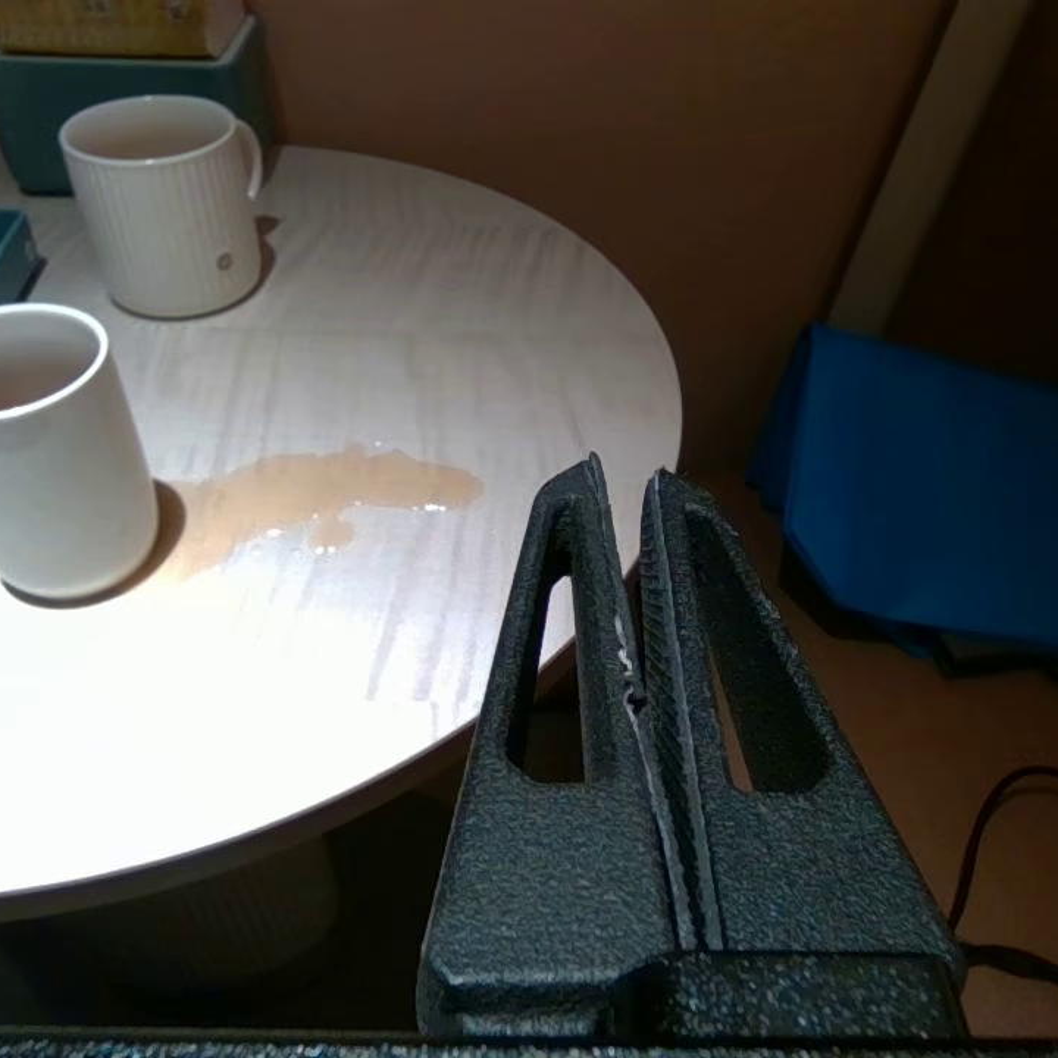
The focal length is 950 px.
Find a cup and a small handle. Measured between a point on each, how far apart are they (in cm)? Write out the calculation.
Cup: at (141, 130), depth ≈ 55.0 cm
Small handle: at (253, 144), depth ≈ 55.7 cm
Offset in the image plane ≈ 6.4 cm
Depth offset = 55.7 − 55.0 = 0.7 cm
Total distance = √(offset in the image plane² + depth offset²) = √(6.4² + 0.7²) = 6.4 cm
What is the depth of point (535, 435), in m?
0.485
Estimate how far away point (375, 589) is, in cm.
40.7
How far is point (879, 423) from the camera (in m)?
0.787
